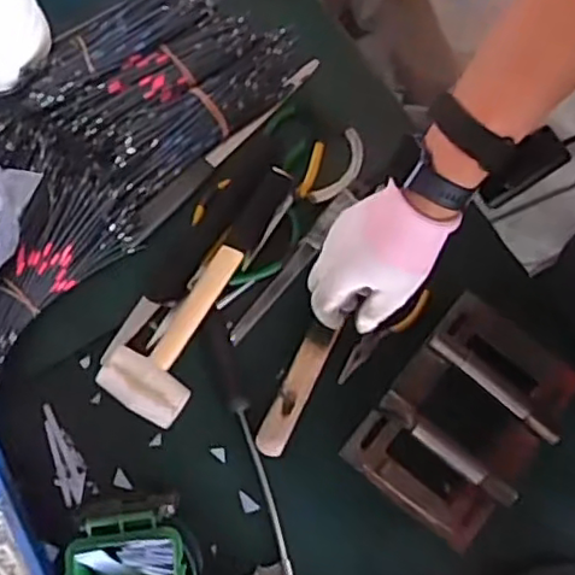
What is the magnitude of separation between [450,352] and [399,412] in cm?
7.2

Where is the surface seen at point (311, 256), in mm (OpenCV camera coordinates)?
(23, -31, 716)

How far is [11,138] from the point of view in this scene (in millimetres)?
694

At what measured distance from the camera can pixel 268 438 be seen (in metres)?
0.671

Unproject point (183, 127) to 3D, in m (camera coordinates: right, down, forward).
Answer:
(-0.102, -0.158, 0.706)

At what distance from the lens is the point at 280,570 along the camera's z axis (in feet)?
2.185

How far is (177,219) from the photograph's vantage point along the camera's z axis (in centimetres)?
70.6

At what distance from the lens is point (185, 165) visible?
71.3cm

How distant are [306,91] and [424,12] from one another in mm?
523

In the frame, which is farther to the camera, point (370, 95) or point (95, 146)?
point (370, 95)

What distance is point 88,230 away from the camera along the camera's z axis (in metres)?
0.668

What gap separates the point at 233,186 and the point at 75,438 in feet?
0.933

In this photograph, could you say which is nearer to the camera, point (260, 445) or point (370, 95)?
point (260, 445)

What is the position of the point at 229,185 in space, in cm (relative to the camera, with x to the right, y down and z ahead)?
(-5.8, -10.2, 71.9)

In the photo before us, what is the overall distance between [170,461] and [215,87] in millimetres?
361

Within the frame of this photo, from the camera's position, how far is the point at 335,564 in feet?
2.273

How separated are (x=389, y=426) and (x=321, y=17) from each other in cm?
44.0

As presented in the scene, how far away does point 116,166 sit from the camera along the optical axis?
700 millimetres

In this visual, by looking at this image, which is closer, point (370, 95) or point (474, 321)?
point (474, 321)

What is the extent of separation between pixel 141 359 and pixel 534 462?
0.393 metres

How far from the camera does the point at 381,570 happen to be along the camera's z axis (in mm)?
712
